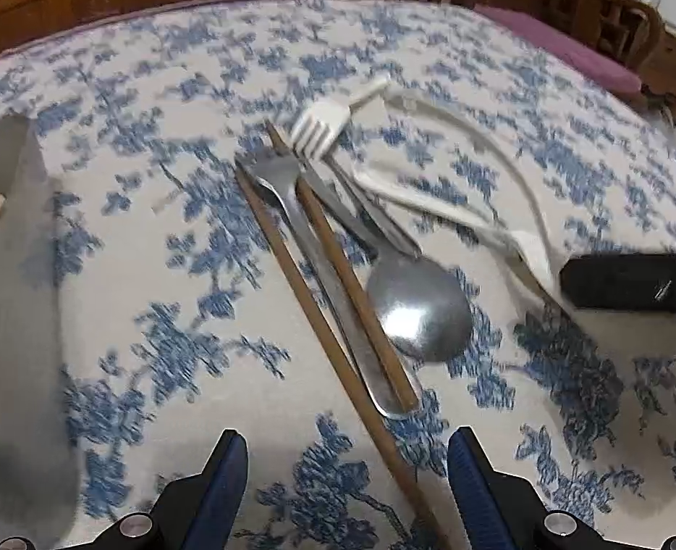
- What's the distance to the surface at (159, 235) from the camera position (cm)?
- 20.0 cm, roughly.
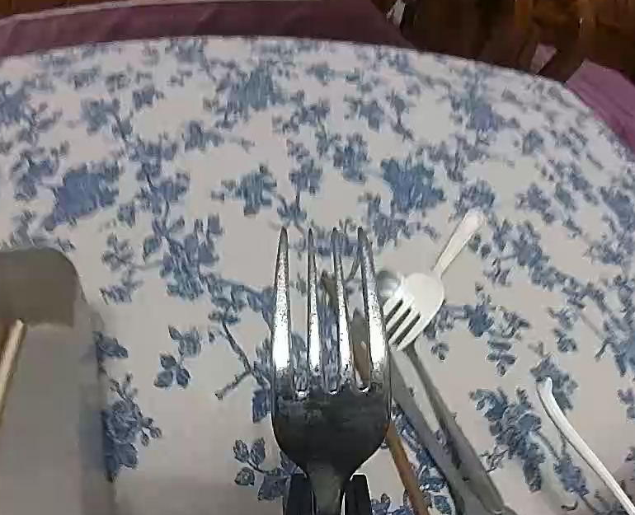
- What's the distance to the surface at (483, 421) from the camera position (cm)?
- 23.7 cm, roughly.
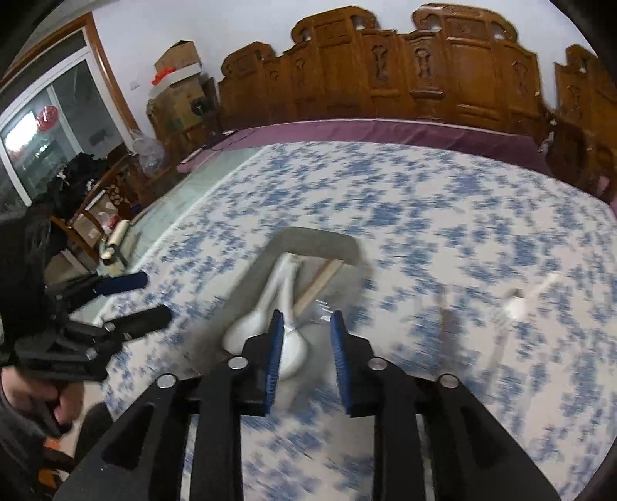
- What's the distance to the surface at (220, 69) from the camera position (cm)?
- 135.1 cm, roughly.
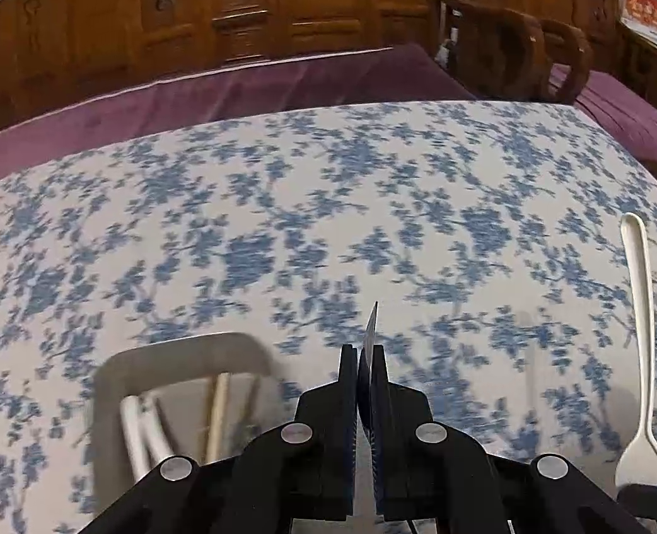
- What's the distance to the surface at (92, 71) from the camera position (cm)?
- 92.8 cm, roughly.
